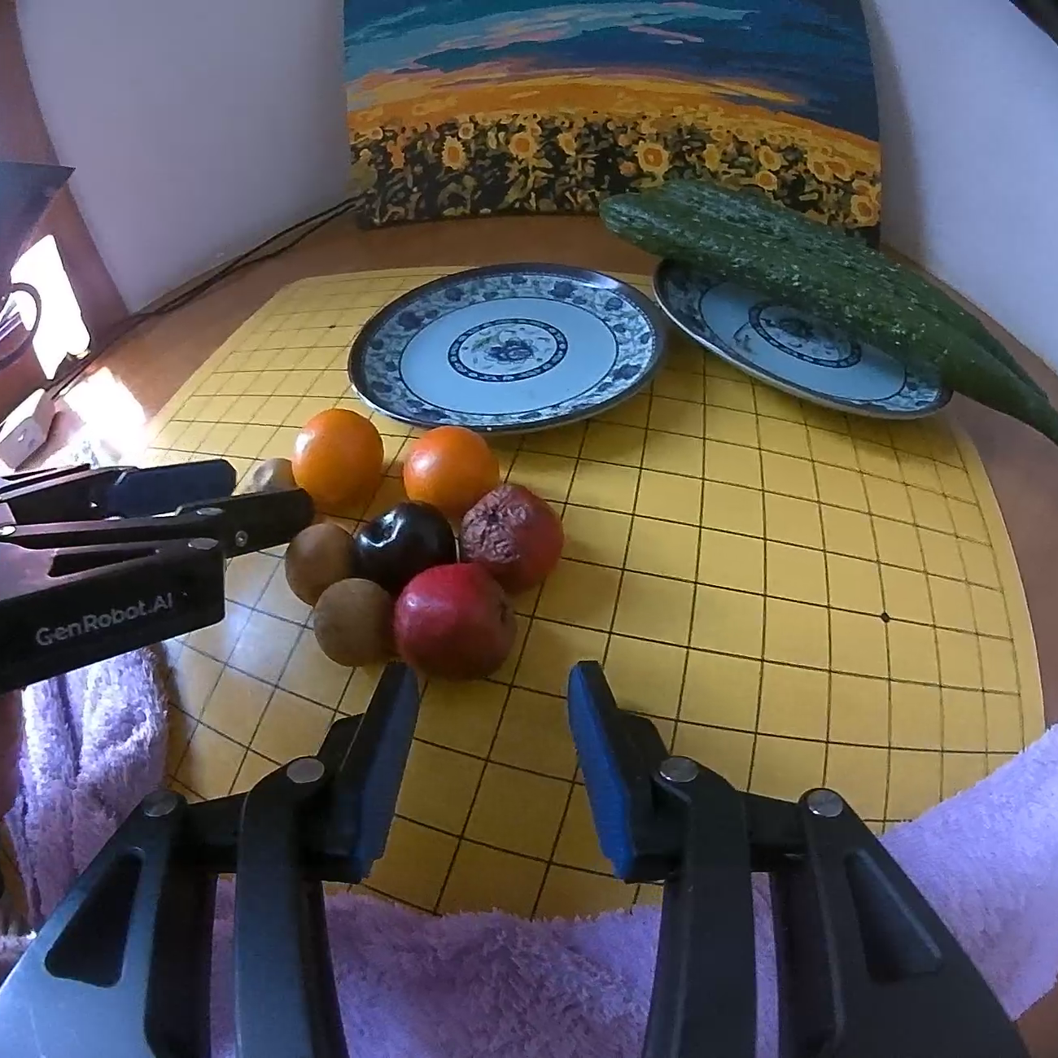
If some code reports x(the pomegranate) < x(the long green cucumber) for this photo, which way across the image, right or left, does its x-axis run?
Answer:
Right.
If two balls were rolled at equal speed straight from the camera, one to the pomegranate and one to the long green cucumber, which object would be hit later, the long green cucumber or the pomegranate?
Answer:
The long green cucumber.
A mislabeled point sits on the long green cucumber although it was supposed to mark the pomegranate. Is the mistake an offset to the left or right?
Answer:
Right.
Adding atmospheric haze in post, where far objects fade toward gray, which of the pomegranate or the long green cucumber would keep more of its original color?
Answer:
The pomegranate.
